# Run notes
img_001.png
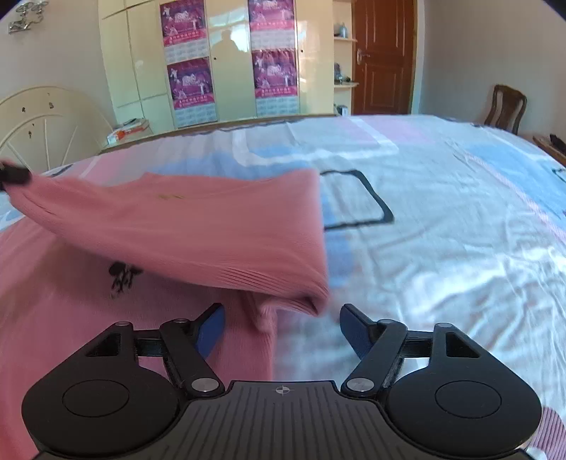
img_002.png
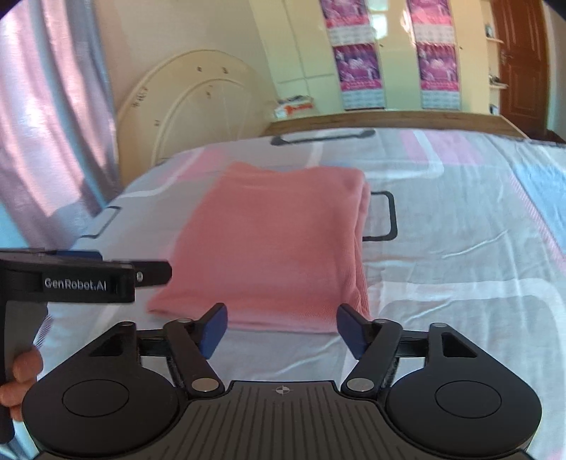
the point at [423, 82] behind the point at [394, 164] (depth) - 1.3 m
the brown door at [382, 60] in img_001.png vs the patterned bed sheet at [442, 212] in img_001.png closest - the patterned bed sheet
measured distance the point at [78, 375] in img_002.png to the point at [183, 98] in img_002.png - 1.3 m
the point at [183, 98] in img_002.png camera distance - 1.0 m
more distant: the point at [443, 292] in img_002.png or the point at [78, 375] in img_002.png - the point at [443, 292] in img_002.png
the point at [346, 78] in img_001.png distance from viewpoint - 2.3 m
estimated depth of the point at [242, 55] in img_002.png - 1.6 m
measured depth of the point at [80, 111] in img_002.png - 0.5 m
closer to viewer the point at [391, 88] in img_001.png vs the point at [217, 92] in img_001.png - the point at [217, 92] in img_001.png
